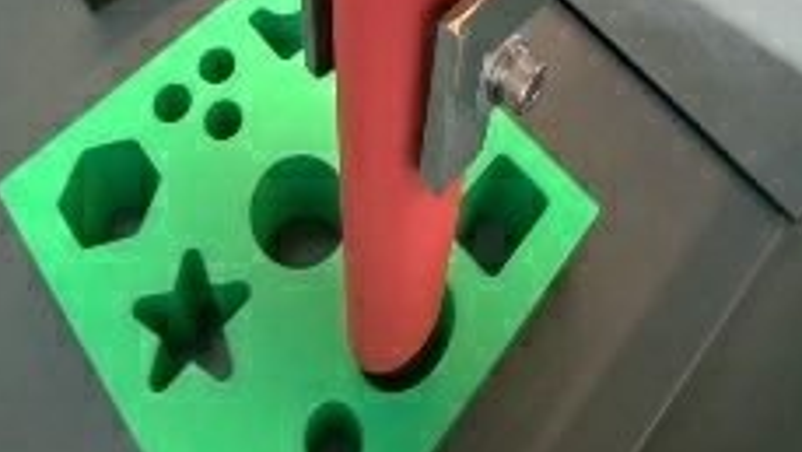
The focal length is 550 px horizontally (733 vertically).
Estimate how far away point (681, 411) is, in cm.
28.9
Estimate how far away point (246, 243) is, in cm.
28.1
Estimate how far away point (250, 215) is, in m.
0.29
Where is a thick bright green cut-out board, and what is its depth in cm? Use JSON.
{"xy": [183, 148], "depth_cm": 30.2}
